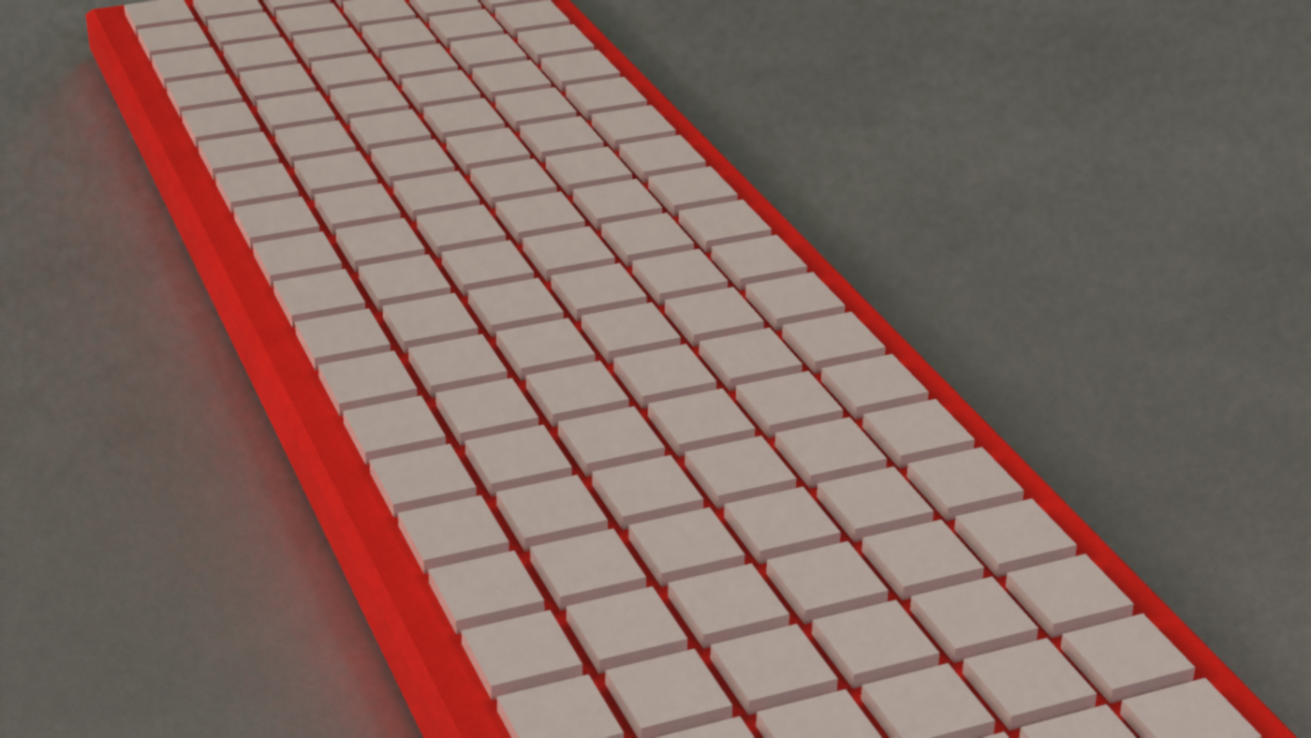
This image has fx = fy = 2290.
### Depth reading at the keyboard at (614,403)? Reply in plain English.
In camera coordinates, the keyboard at (614,403) has a depth of 45.3 centimeters.

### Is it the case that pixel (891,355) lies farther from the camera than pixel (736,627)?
Yes

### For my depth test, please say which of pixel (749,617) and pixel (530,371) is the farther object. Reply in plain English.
From the camera's viewpoint, the farther of pixel (749,617) and pixel (530,371) is pixel (530,371).

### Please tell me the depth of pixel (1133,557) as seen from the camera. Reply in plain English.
The picture puts pixel (1133,557) at a depth of 43.8 centimeters.

